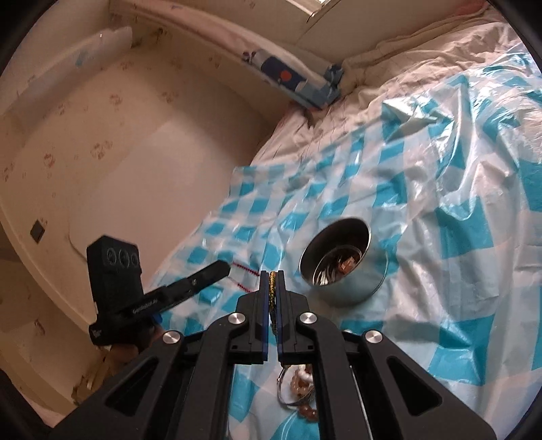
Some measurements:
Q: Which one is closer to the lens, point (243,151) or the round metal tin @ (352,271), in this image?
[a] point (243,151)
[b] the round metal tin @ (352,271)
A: [b] the round metal tin @ (352,271)
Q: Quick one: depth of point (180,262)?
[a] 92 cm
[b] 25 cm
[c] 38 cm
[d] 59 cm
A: [d] 59 cm
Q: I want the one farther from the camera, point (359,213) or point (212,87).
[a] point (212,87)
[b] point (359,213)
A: [a] point (212,87)
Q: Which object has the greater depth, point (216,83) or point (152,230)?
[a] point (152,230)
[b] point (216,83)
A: [b] point (216,83)
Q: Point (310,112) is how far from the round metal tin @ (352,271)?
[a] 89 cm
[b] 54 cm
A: [a] 89 cm
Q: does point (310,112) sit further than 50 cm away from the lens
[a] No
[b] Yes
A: [b] Yes
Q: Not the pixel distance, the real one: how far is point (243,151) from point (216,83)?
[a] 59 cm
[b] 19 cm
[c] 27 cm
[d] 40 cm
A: [a] 59 cm
